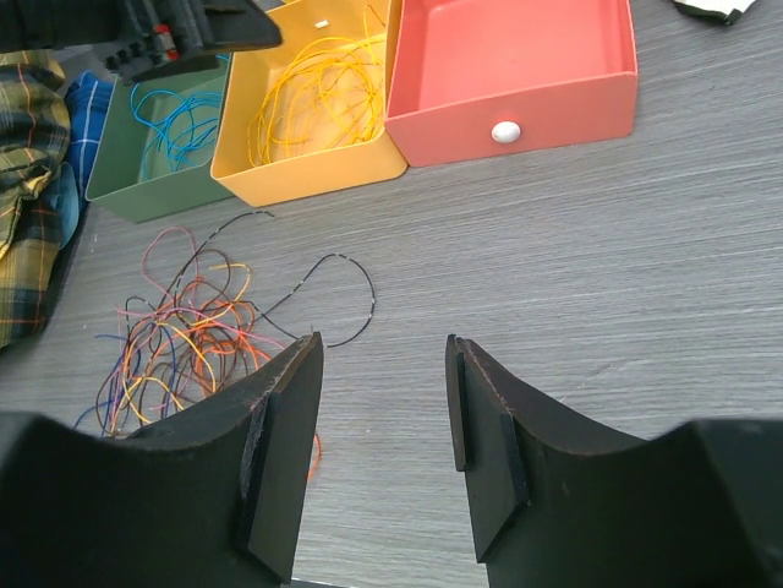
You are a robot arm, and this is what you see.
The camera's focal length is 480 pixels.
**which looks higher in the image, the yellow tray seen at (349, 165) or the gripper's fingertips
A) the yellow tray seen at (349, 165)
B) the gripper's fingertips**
A

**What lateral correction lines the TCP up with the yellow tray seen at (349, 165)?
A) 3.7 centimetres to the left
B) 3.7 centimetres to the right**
A

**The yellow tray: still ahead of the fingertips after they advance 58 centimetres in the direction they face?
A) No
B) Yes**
A

